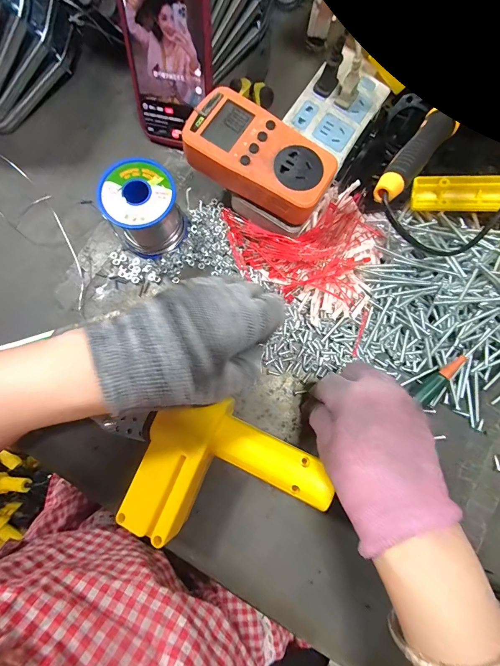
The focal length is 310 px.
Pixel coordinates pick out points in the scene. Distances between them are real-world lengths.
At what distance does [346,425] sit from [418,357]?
0.481ft

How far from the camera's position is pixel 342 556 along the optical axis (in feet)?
0.881

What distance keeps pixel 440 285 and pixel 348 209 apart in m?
0.112

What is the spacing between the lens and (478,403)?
11.76 inches

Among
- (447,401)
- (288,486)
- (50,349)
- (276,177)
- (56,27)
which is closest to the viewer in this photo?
(50,349)

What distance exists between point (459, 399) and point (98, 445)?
0.344 metres

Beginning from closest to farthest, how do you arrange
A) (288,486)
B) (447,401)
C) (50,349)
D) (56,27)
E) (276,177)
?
(50,349), (288,486), (276,177), (447,401), (56,27)

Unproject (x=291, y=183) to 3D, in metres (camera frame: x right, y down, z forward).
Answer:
(0.034, -0.125, 0.262)

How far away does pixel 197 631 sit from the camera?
0.637ft

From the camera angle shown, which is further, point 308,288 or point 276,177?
point 308,288

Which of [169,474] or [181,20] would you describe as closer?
[169,474]

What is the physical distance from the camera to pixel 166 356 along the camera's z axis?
178 millimetres

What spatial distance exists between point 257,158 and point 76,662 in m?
0.352

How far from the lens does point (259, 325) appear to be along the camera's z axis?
0.193 meters

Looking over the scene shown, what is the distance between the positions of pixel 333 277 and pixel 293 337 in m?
0.069

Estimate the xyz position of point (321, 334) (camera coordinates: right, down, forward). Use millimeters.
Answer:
(70, 2, 307)

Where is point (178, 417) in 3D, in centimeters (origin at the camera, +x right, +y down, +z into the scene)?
(-5.5, 6.4, 23.9)

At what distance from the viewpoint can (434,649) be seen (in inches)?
6.54

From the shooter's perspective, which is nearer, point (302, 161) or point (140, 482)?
point (140, 482)

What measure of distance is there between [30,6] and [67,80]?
0.224 feet

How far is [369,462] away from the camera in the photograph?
19.0 cm

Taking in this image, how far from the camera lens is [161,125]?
33.8cm

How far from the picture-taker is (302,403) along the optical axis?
11.72 inches
